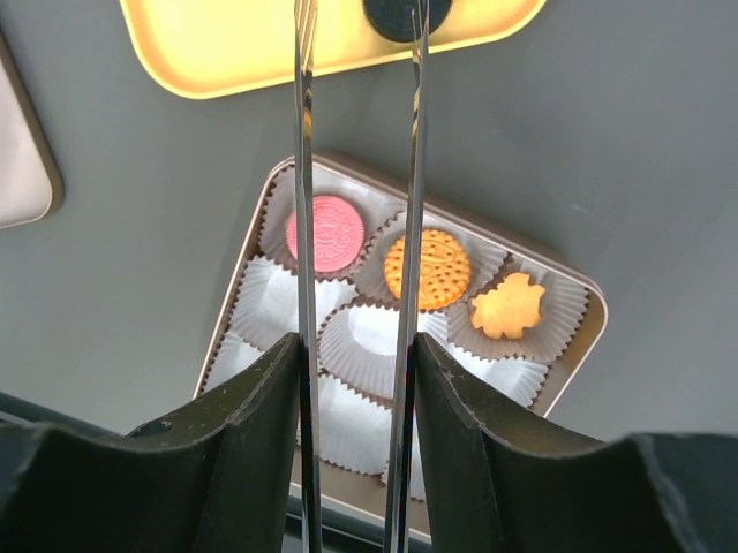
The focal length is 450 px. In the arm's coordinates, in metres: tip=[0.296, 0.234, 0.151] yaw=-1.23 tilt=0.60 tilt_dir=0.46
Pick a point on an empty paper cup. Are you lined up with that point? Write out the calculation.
Empty paper cup: at (375, 339)
Going straight down, the gripper lands at: (376, 261)
Gap right in the image ~ 0.000 m
Gap up in the image ~ -0.048 m
Image right, in the arm's axes = (cos(yaw), sin(yaw)) = (cos(-1.23), sin(-1.23)) = (0.334, -0.942)
Image up, in the arm's axes = (-sin(yaw), cos(yaw)) = (0.942, 0.334)
Move = gap right * image right + gap up * image up = 0.000 * (0.334, -0.942) + (-0.048) * (0.942, 0.334) = (-0.045, -0.016) m
Target = tip + move = (0.296, 0.234) + (-0.045, -0.016) = (0.251, 0.218) m
Distance to move = sqrt((-0.045)**2 + (-0.016)**2) = 0.048 m
Lined up (within 0.02 m)? 0.048 >= 0.02, so no
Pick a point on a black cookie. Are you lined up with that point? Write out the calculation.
Black cookie: at (394, 17)
Going straight down, the gripper lands at: (376, 261)
Gap right in the image ~ 0.007 m
Gap up in the image ~ 0.127 m
Image right, in the arm's axes = (cos(yaw), sin(yaw)) = (cos(-1.23), sin(-1.23)) = (0.334, -0.942)
Image up, in the arm's axes = (-sin(yaw), cos(yaw)) = (0.942, 0.334)
Move = gap right * image right + gap up * image up = 0.007 * (0.334, -0.942) + 0.127 * (0.942, 0.334) = (0.122, 0.036) m
Target = tip + move = (0.296, 0.234) + (0.122, 0.036) = (0.418, 0.270) m
Distance to move = sqrt(0.122**2 + 0.036**2) = 0.127 m
Lined up (within 0.02 m)? 0.127 >= 0.02, so no
